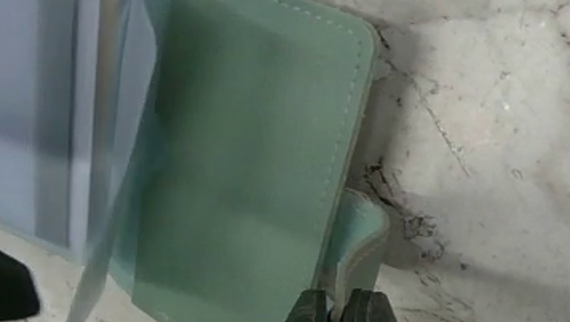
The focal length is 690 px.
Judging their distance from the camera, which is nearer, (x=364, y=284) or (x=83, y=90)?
(x=364, y=284)

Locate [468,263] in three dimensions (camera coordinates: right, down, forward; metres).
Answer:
(0.046, 0.026, 0.167)

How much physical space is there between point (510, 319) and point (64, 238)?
0.134m

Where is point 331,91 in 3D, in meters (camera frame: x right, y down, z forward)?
(0.011, -0.016, 0.164)

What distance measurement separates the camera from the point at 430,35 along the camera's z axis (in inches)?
6.25

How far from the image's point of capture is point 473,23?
0.153 m

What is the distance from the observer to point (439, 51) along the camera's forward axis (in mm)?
158

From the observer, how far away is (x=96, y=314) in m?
0.242

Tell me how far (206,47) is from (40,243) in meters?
0.089

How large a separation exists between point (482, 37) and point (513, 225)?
44 millimetres

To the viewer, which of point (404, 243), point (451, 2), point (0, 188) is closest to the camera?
point (451, 2)

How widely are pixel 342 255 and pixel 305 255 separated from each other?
0.010m

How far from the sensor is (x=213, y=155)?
7.40 inches

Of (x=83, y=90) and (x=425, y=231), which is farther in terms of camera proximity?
(x=83, y=90)

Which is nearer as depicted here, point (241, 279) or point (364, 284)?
point (364, 284)

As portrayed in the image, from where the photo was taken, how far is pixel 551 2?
0.143 metres

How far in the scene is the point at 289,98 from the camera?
172 millimetres

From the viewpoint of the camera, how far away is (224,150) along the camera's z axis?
18.6 centimetres

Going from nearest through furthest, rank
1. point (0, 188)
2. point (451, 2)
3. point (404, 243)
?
point (451, 2) → point (404, 243) → point (0, 188)

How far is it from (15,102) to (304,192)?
0.290ft

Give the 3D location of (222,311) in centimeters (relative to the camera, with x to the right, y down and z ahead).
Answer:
(-1.7, 4.3, 19.8)

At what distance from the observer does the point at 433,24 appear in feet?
0.517
